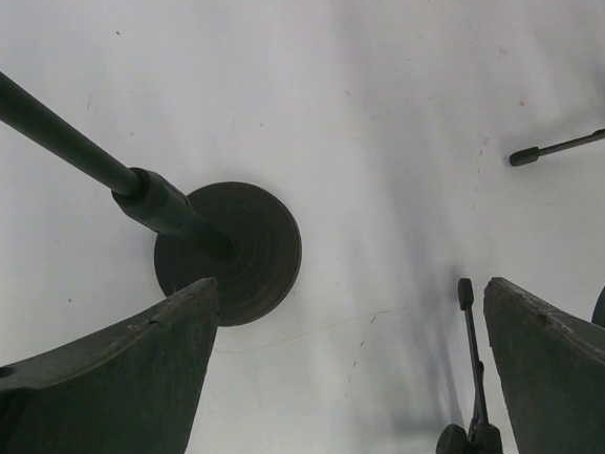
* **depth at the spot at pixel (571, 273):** 0.31 meters
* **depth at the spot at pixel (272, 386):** 0.33 meters
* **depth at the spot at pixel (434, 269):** 0.33 meters
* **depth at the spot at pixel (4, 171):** 0.40 meters
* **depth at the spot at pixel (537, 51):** 0.36 meters
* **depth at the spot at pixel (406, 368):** 0.32 meters
